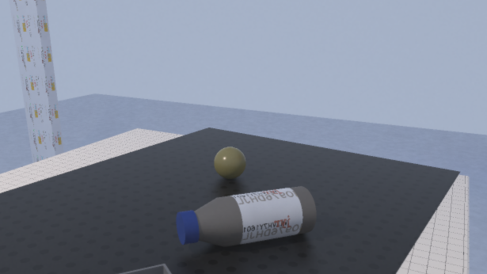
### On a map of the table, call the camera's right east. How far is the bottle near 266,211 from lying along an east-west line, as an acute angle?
roughly 24 deg

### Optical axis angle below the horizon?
roughly 15 deg

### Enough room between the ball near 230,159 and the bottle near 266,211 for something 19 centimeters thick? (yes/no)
no

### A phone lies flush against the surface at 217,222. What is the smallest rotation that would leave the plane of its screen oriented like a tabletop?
roughly 65 deg

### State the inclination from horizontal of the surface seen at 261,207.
roughly 43 deg

